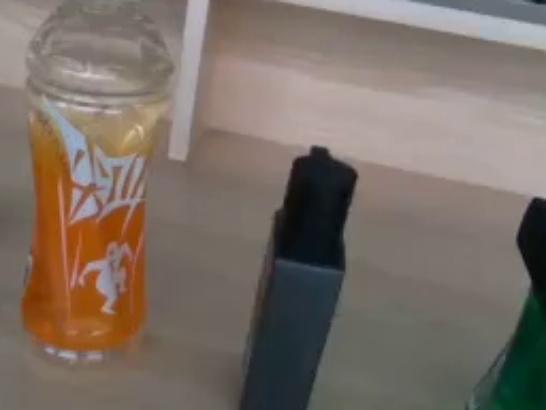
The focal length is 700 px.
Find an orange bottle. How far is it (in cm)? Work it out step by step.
Pixel: (94, 148)
Opposite edges: (29, 127), (159, 129)
Size in pixels = √((159 − 29)² + (129 − 127)²) = 130 px
True size ≈ 6.0 cm
Depth = focal length × true size ÷ size in pixels = 700 × 6.0 ÷ 130 = 32.3 cm
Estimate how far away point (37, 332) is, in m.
0.38
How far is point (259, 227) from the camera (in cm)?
54.2
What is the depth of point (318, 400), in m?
0.39
